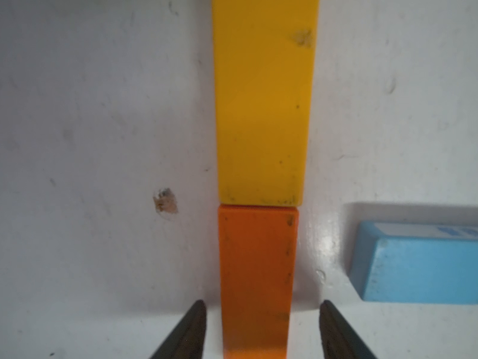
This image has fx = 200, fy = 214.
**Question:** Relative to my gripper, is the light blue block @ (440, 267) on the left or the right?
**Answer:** Pretty sure it's right.

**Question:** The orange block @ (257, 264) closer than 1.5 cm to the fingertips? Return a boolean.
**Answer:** false

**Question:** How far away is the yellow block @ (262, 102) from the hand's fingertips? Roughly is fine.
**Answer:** Distance is 8 cm.

